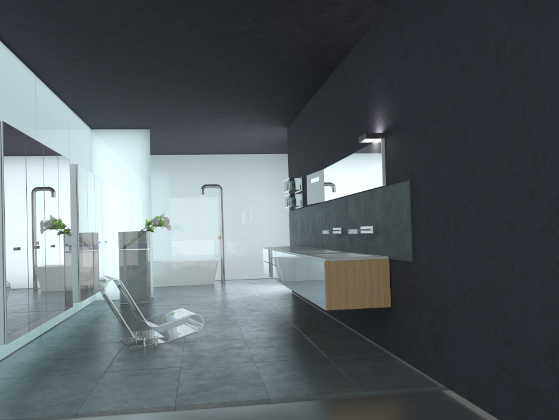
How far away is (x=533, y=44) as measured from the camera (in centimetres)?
331

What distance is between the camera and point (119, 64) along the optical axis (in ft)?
24.3

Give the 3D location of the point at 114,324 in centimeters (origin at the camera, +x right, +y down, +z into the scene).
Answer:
(-261, 182, 833)

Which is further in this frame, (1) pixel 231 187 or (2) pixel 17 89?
(1) pixel 231 187

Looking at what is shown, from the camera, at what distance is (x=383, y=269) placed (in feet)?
19.1

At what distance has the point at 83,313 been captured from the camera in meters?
9.59

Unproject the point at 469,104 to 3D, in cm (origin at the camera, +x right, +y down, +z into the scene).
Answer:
(146, -81, 408)

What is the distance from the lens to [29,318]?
231 inches

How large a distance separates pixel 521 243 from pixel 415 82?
2.19 metres

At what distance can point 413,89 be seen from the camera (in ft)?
16.9

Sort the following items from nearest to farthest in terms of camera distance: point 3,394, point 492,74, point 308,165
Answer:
point 492,74 < point 3,394 < point 308,165

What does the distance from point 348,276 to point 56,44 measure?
14.9 ft

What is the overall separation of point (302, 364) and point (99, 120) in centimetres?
749

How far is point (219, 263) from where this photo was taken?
15.7 meters

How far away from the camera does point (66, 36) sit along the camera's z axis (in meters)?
6.33

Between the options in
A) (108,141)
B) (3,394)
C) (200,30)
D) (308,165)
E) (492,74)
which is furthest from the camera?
(108,141)

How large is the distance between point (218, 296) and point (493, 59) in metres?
8.95

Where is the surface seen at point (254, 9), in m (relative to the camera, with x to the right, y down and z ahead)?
(-0.27, -2.15, 5.75)

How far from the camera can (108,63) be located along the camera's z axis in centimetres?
733

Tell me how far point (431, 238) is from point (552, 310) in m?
1.68

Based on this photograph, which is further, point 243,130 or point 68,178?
point 243,130

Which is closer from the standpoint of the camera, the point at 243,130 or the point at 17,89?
the point at 17,89

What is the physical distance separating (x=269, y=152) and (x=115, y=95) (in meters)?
7.35
